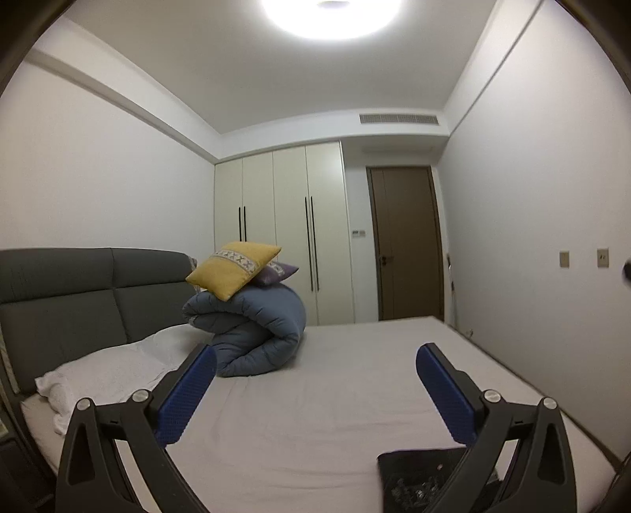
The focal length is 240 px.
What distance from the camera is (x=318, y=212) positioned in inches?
101.09

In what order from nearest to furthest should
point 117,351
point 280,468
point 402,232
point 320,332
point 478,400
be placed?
point 478,400
point 280,468
point 117,351
point 320,332
point 402,232

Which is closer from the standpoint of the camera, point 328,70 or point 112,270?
point 112,270

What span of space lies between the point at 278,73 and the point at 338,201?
4.881 feet

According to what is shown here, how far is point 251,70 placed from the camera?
5.060ft

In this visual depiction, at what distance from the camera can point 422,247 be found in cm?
296.3

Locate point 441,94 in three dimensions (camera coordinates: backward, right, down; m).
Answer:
(-1.889, 1.370, -1.945)

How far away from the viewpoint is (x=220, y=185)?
2.676 m

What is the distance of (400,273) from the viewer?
301.6cm

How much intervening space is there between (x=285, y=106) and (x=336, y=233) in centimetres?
155.7

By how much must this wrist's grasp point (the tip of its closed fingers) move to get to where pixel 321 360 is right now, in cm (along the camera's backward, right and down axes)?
(-103.8, 2.3, 41.2)

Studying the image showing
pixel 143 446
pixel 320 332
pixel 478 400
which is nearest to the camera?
pixel 143 446

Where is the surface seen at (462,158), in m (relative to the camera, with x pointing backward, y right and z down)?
(-2.084, 1.577, -1.225)

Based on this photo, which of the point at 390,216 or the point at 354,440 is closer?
the point at 354,440

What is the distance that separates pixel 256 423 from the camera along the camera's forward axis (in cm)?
65.2

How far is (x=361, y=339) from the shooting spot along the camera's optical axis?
4.676ft

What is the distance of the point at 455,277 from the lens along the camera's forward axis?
2.772m

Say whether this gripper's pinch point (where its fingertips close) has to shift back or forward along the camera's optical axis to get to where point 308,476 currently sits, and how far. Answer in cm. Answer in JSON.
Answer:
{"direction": "forward", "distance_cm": 28.8}

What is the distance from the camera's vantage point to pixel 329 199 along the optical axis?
254.6 centimetres

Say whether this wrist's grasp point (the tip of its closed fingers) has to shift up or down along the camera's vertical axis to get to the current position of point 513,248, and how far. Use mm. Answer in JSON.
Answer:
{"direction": "up", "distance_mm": 221}

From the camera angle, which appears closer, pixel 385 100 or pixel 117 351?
pixel 117 351

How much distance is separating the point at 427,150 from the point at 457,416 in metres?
3.408

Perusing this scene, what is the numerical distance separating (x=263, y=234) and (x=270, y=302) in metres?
1.681

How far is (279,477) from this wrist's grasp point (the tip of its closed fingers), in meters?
0.538

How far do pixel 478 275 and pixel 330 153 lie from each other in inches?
82.19

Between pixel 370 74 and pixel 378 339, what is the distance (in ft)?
7.598

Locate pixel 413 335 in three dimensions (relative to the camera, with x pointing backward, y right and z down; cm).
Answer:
(-137.0, 58.8, 38.8)
